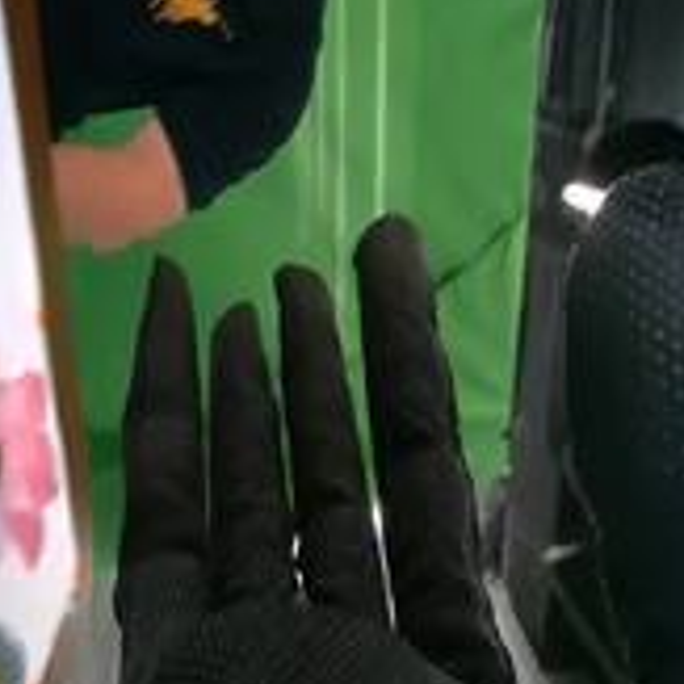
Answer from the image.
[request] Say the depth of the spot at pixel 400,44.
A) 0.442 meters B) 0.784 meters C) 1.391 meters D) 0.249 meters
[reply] C) 1.391 meters
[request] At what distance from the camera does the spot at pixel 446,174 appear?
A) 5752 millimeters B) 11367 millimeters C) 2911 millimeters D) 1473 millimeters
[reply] D) 1473 millimeters
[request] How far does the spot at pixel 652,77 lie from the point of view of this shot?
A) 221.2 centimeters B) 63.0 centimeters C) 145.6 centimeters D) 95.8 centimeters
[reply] A) 221.2 centimeters
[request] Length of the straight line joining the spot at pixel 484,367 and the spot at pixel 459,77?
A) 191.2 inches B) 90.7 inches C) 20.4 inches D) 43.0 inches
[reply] C) 20.4 inches
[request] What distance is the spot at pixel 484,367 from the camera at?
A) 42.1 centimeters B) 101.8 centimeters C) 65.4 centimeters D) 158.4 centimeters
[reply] D) 158.4 centimeters
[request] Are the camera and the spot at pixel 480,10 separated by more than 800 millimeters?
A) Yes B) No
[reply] A) Yes
